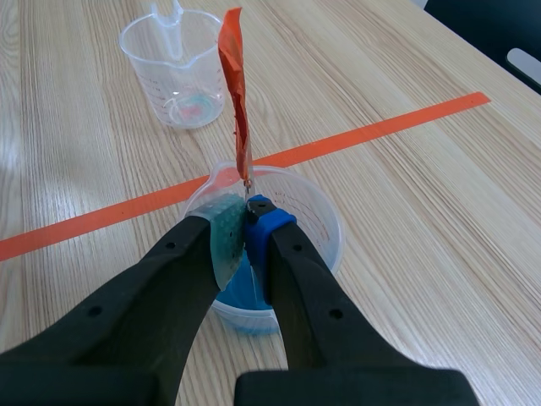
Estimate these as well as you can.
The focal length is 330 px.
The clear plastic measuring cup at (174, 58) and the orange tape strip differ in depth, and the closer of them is the orange tape strip.
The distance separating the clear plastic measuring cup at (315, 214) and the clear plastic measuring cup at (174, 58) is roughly 9 inches.
